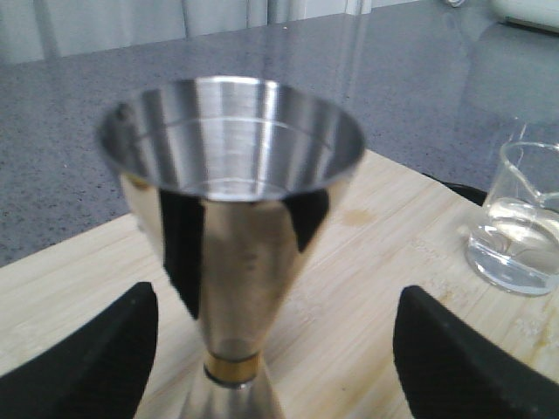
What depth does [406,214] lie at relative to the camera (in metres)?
0.260

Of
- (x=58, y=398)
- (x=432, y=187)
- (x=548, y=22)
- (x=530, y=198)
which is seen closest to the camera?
(x=58, y=398)

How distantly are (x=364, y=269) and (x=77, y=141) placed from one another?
24.5 cm

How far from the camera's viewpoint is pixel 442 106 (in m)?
0.461

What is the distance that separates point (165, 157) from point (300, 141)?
28mm

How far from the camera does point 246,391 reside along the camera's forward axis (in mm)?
113

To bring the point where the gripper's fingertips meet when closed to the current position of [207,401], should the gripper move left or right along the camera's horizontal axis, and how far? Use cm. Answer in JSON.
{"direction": "left", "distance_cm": 1.9}

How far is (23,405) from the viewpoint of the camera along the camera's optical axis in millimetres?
62

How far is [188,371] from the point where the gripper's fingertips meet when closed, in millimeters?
69

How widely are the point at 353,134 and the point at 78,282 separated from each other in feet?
0.537

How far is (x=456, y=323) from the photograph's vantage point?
0.093 meters

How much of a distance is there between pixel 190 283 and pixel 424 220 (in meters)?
0.207

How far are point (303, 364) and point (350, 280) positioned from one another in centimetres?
5.3

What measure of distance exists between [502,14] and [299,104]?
890 millimetres

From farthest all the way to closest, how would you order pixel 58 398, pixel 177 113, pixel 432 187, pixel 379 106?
1. pixel 379 106
2. pixel 432 187
3. pixel 177 113
4. pixel 58 398

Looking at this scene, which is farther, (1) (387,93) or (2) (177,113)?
(1) (387,93)

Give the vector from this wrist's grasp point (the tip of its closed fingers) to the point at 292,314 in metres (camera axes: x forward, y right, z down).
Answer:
(0.074, 0.006, 0.021)

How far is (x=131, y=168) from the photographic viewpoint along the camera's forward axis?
7.6 cm

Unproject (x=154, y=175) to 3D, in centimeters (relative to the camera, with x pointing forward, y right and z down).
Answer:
(8.4, -2.4, -0.3)

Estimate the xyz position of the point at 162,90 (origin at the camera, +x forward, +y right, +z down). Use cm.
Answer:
(8.6, -2.3, -2.0)

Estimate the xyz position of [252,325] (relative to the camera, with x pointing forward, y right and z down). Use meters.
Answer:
(0.089, -0.006, 0.028)

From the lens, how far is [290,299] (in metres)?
0.197

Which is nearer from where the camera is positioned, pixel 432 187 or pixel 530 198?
pixel 530 198

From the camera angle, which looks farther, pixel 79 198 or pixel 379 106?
pixel 379 106

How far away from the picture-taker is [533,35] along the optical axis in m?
0.775

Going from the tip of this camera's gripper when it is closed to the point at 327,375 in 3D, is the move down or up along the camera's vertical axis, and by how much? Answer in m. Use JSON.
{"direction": "down", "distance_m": 0.038}

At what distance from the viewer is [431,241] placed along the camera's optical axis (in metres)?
0.241
